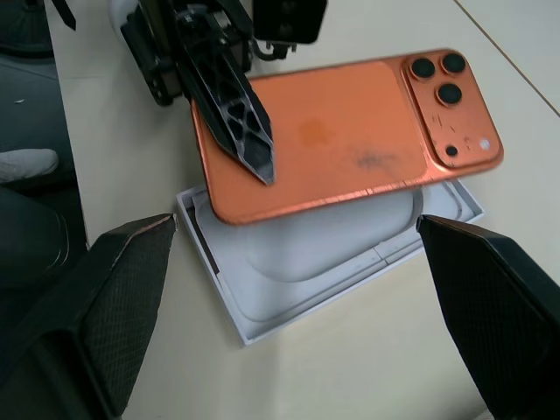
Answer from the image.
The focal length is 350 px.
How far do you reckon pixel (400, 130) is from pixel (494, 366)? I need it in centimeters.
Estimated: 13 centimetres.

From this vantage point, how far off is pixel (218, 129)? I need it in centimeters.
It's 16 centimetres away.

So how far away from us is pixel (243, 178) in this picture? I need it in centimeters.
Estimated at 16 centimetres.

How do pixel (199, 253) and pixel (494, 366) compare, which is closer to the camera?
The nearer one is pixel (494, 366).

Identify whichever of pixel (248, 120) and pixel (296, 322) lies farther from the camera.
pixel (296, 322)

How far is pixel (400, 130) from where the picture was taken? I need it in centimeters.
Its depth is about 18 centimetres.

